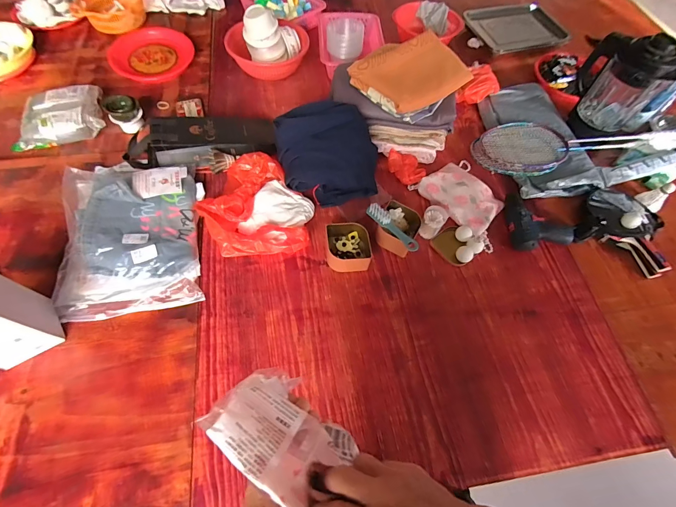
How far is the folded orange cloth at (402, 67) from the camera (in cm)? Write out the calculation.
Endpoints: (364, 94), (453, 51)
Physical size ~ 26.1 cm
Size in the image = sqrt((453 - 364)**2 + (94 - 51)**2) = 99 px
Focal length ~ 340 px
Distance from the camera = focal length * physical size / size in the image = 340 * 26.1 / 99 = 89.6 cm
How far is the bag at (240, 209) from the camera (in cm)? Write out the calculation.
Endpoints: (242, 155), (284, 253)
Physical size ~ 26.3 cm
Size in the image = sqrt((284 - 242)**2 + (253 - 155)**2) = 107 px
Distance from the camera = focal length * physical size / size in the image = 340 * 26.3 / 107 = 83.6 cm
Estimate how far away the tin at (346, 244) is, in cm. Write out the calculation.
Endpoints: (348, 222), (348, 272)
Physical size ~ 11.8 cm
Size in the image = 272 - 222 = 50 px
Distance from the camera = focal length * physical size / size in the image = 340 * 11.8 / 50 = 80.2 cm
